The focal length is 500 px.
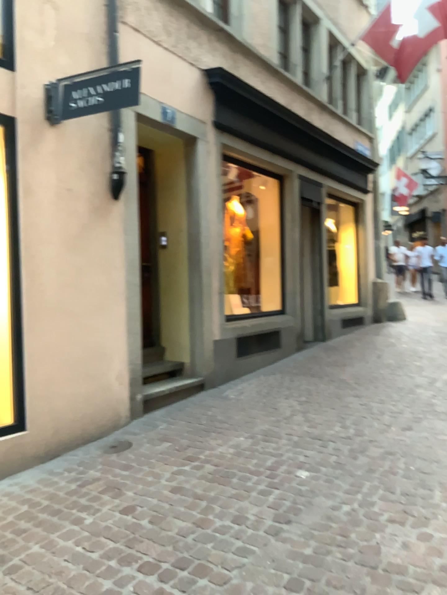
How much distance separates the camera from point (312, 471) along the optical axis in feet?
10.5

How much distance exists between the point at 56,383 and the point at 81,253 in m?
1.02

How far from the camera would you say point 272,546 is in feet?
7.77

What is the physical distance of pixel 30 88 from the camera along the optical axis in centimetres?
359

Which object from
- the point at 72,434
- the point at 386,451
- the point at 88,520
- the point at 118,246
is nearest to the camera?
the point at 88,520

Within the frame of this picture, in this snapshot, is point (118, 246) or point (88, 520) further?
point (118, 246)

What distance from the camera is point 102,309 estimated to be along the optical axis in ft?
13.4

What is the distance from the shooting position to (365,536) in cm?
238

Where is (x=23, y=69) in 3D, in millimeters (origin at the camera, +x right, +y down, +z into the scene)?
(-1411, -1570, 3547)

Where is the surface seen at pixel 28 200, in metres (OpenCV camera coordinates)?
(-1.38, -0.65, 3.55)

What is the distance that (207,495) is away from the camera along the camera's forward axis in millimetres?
2926

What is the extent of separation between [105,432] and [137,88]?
2.70 m

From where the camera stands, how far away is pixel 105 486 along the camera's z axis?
3.12 m

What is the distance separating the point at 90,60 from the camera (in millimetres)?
4066

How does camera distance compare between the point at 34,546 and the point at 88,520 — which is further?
the point at 88,520

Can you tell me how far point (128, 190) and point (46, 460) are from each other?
2.22 meters

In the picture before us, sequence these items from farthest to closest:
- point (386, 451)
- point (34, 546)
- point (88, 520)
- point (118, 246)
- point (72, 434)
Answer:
point (118, 246)
point (72, 434)
point (386, 451)
point (88, 520)
point (34, 546)

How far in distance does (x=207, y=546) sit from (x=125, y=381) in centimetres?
211

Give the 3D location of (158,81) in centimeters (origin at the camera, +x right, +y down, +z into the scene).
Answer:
(-56, -184, 439)

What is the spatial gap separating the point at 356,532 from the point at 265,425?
1.72m

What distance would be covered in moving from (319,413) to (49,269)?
2.53 meters

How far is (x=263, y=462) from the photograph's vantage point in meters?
3.38

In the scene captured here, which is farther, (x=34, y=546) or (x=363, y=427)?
(x=363, y=427)
